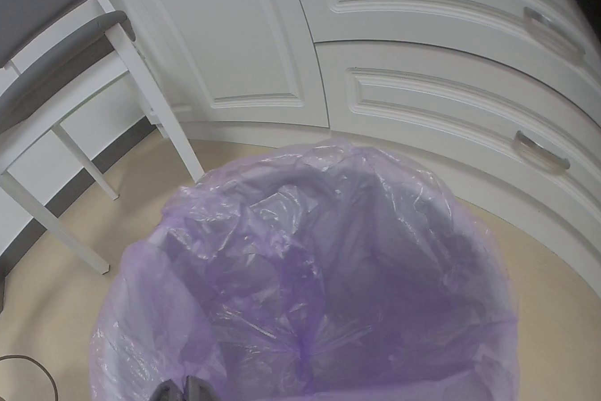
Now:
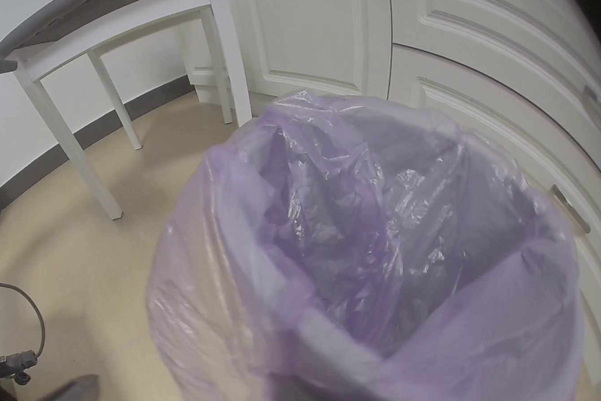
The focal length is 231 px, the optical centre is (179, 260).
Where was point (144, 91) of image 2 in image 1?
[109, 141]
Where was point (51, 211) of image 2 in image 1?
[48, 273]
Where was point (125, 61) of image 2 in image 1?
[85, 117]
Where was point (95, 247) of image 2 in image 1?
[90, 303]
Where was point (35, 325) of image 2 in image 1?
[48, 386]
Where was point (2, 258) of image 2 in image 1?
[13, 324]
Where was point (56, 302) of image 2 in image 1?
[65, 359]
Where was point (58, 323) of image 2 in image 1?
[69, 378]
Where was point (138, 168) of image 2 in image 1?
[118, 219]
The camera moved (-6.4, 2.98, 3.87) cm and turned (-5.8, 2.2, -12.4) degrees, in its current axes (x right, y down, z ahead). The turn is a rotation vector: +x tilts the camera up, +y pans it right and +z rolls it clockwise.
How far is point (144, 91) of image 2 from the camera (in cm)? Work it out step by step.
Same point in image 1: (109, 141)
Lens distortion: too large to triangulate
Estimated depth ≈ 96.4 cm
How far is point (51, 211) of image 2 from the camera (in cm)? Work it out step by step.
Same point in image 1: (48, 273)
Lens distortion: too large to triangulate
Estimated depth ≈ 72.5 cm
